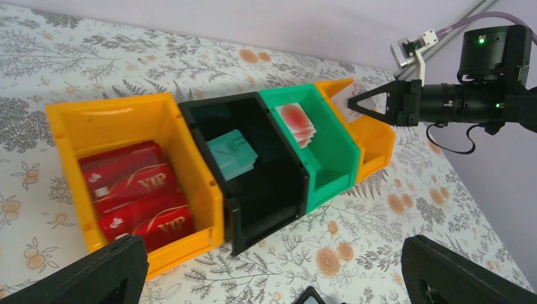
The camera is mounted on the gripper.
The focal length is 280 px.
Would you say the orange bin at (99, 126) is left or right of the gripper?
left

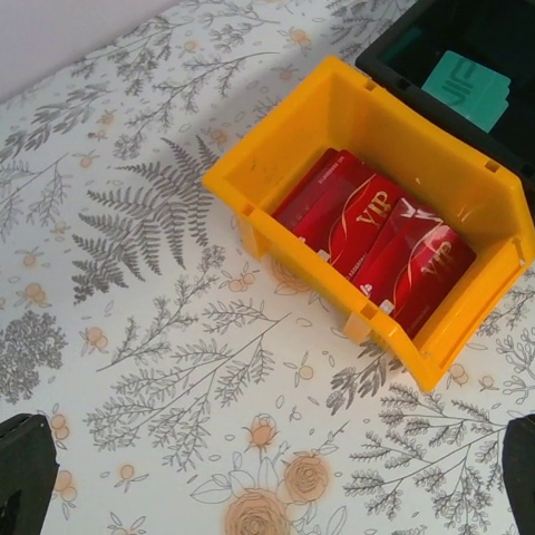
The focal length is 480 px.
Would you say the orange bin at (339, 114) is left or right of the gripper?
right

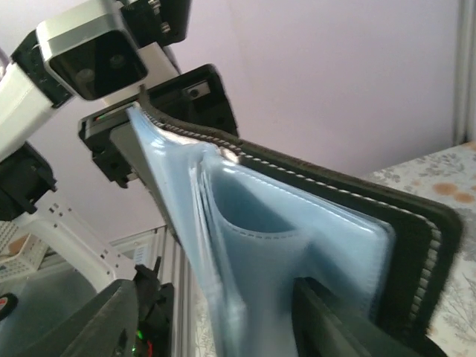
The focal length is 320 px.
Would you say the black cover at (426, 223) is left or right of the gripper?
right

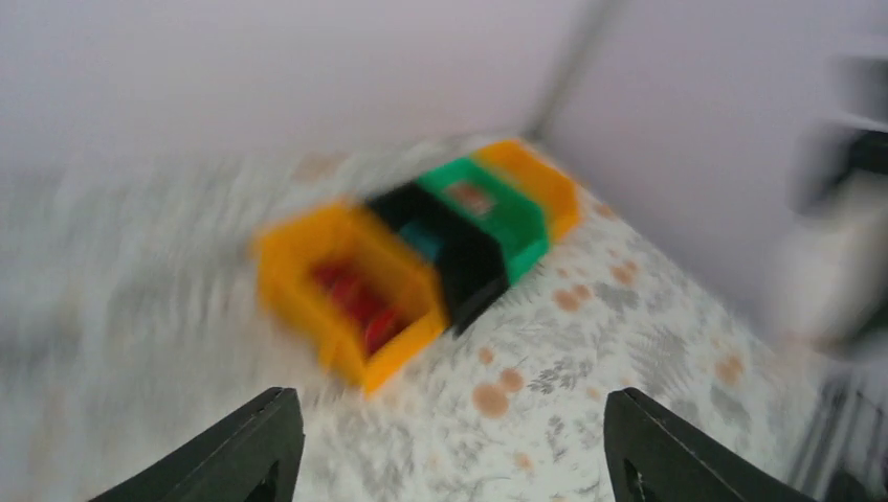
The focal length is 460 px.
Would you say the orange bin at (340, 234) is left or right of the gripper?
left

